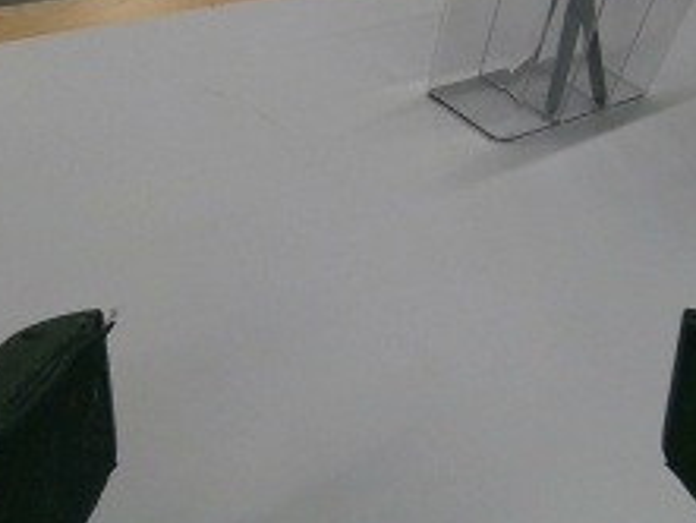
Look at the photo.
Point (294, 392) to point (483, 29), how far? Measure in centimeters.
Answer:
20.7
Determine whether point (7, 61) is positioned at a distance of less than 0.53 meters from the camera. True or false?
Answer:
true
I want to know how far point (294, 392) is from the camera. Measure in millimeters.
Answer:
212
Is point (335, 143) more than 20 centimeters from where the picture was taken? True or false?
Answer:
true
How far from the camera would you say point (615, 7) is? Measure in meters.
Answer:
0.329
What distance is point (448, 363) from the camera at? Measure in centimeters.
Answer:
23.0
